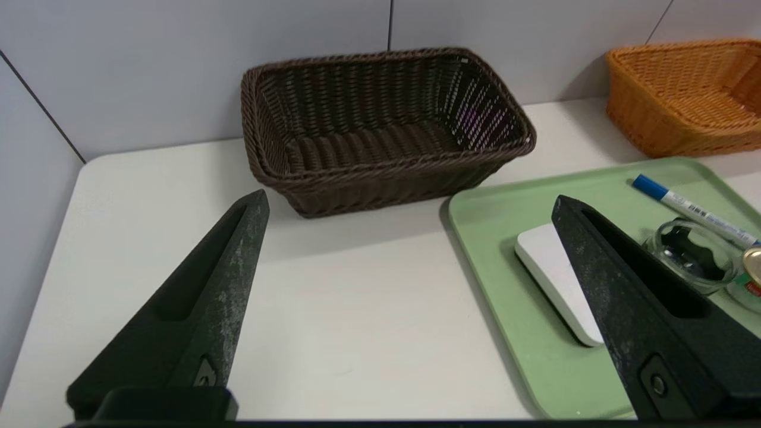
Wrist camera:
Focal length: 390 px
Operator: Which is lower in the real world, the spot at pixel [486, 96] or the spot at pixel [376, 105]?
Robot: The spot at pixel [376, 105]
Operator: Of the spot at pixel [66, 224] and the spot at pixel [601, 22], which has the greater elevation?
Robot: The spot at pixel [601, 22]
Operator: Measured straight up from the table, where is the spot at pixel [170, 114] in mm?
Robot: 51 mm
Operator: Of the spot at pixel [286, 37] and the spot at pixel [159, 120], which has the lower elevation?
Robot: The spot at pixel [159, 120]
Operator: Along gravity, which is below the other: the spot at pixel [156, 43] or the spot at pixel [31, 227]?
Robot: The spot at pixel [31, 227]
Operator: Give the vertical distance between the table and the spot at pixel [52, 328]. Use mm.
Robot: 0 mm
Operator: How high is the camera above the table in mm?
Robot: 350 mm
